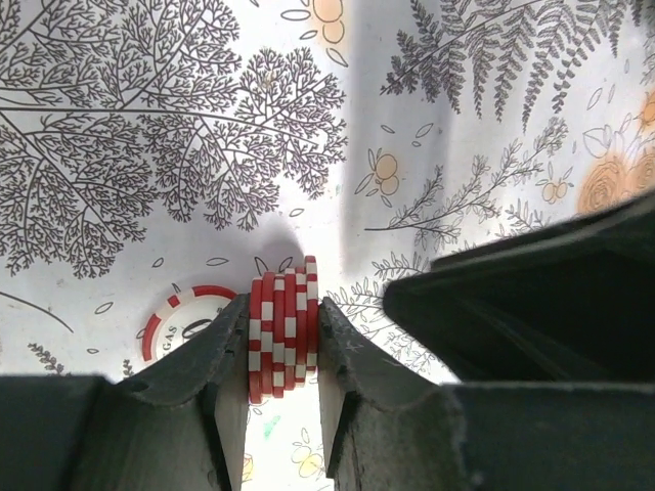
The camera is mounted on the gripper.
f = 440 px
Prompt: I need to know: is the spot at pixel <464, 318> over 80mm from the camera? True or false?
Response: True.

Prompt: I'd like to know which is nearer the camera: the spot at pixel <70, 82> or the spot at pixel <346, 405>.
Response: spot at pixel <346, 405>

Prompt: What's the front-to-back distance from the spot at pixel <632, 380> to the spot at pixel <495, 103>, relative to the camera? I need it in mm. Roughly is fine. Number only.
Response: 81

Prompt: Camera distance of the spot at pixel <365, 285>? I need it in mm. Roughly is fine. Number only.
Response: 184

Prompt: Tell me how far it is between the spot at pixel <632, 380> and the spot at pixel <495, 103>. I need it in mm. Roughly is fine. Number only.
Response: 123

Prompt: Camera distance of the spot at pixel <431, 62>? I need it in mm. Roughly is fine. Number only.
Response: 169

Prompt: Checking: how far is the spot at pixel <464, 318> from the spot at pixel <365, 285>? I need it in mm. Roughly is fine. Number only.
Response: 52

